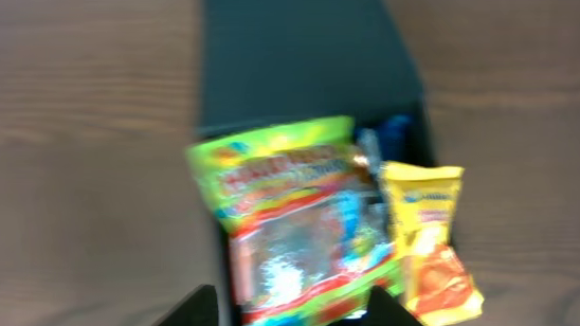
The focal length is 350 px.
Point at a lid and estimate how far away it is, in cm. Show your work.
Pixel: (309, 59)
Endpoints: (204, 63), (412, 63)
Apparent size = 412 − 204 = 208 px
True size ≈ 20.1 cm
Distance from the camera = focal length × true size / apparent size = 350 × 20.1 / 208 = 33.8 cm
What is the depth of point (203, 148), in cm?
29.8
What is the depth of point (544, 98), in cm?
36.0
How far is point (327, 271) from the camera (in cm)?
27.5
